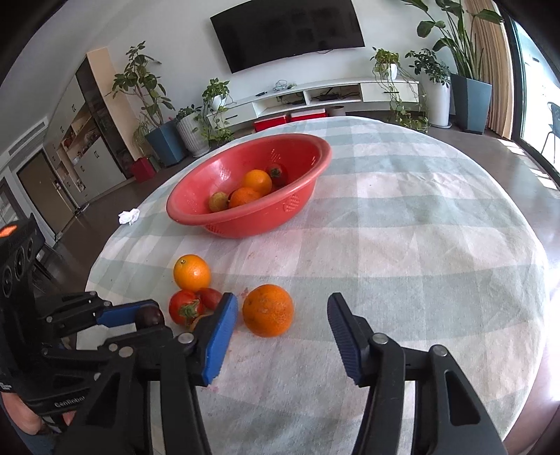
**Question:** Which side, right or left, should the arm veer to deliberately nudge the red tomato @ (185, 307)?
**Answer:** left

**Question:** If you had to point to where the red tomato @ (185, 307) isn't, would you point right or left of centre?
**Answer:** right

